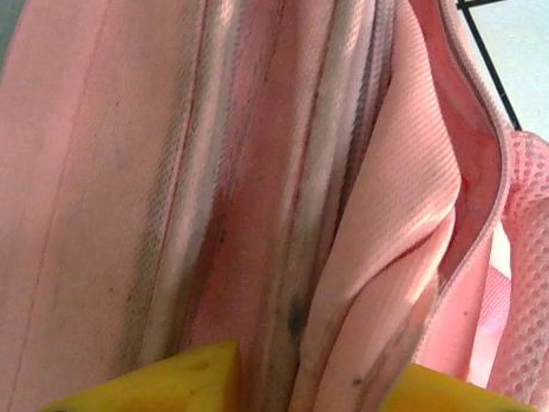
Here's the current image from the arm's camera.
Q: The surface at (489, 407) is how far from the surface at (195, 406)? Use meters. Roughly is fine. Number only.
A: 0.04
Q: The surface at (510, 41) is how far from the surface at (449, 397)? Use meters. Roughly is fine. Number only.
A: 0.22
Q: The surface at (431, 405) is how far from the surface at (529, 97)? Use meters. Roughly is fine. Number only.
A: 0.20
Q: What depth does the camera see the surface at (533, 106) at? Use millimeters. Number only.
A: 223
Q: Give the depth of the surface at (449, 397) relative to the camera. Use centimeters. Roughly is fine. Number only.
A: 7
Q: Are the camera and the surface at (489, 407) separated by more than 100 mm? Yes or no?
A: No
